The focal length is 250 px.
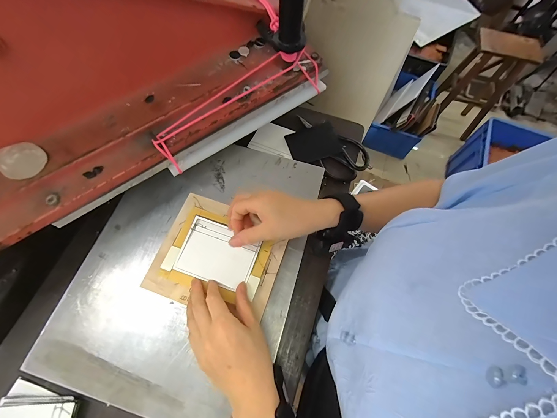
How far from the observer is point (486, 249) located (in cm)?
19.7

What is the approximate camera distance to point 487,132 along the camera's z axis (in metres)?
1.483

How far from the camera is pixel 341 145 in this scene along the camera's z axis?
0.505 metres

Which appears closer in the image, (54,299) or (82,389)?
(82,389)

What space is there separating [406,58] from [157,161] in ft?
6.266

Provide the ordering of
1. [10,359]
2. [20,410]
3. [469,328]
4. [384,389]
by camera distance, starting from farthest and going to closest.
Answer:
1. [10,359]
2. [20,410]
3. [384,389]
4. [469,328]

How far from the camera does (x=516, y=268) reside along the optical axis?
17.7 centimetres

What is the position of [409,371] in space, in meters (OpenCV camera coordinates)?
(0.105, 0.130, 0.199)

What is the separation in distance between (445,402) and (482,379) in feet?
0.100

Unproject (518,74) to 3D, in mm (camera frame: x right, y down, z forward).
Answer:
(1566, -877, 1621)

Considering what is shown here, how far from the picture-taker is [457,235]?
8.52 inches

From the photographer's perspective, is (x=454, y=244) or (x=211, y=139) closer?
(x=454, y=244)

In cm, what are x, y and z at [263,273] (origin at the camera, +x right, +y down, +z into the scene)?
(-2.2, 9.5, 36.4)

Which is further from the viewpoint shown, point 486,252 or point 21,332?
point 21,332

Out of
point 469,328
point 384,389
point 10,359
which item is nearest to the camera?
point 469,328

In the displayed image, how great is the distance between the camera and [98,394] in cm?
32.1

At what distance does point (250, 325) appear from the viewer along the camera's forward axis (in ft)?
0.982

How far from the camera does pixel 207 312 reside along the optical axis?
0.294 m

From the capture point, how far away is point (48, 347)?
0.336m

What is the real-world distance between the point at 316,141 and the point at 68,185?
1.342ft

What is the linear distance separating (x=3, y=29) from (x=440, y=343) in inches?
18.73

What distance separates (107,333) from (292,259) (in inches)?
11.09

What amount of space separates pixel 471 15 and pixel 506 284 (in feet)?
9.016
